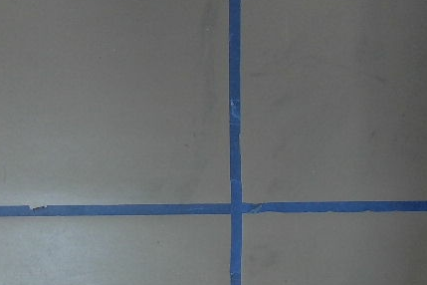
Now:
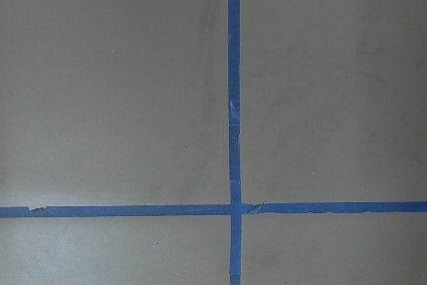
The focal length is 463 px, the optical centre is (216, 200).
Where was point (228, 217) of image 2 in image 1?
[228, 216]
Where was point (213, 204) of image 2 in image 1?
[214, 203]
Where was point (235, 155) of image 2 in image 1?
[235, 155]
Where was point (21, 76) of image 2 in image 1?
[22, 75]
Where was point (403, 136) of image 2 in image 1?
[403, 135]
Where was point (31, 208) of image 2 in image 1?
[32, 207]
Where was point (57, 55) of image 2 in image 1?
[58, 54]
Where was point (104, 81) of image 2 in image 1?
[104, 80]
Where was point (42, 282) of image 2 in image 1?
[42, 281]
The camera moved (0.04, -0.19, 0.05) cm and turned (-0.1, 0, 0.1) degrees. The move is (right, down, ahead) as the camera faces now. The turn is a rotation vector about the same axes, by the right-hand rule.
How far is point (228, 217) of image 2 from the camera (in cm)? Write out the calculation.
Match in image 1: (228, 216)
Lens distortion: small
Corrected for the turn = (228, 216) rotated by (0.1, 0, -0.1) degrees = (228, 215)
Shift in y = 215 − 217 = -2 px, too small to triangulate
Depth by eye ≈ 42.9 cm
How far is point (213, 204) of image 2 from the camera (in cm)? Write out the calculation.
Match in image 1: (214, 203)
Lens distortion: small
Corrected for the turn = (214, 203) rotated by (0.1, 0, -0.1) degrees = (214, 202)
Shift in y = 202 − 204 = -2 px, too small to triangulate
Depth by eye ≈ 42.7 cm
